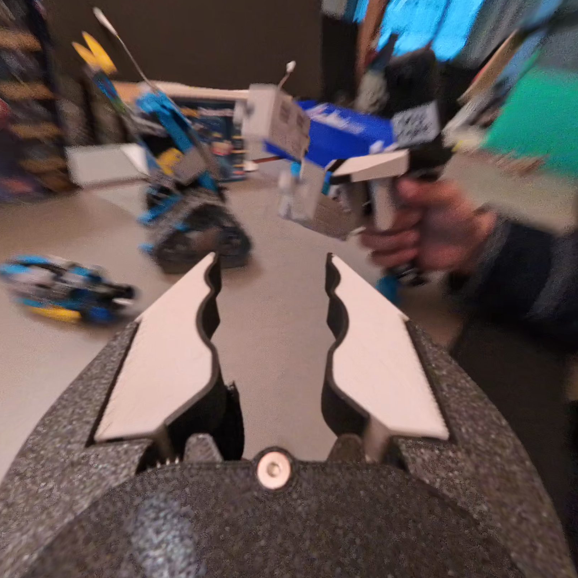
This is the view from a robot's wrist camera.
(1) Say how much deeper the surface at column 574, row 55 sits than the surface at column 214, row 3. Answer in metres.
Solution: 4.334m.
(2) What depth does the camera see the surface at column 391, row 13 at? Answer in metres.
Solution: 4.889m.
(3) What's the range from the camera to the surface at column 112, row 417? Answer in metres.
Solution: 0.063m.
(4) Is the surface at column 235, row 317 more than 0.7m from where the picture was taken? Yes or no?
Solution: No.
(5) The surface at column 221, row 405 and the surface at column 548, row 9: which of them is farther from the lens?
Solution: The surface at column 548, row 9.
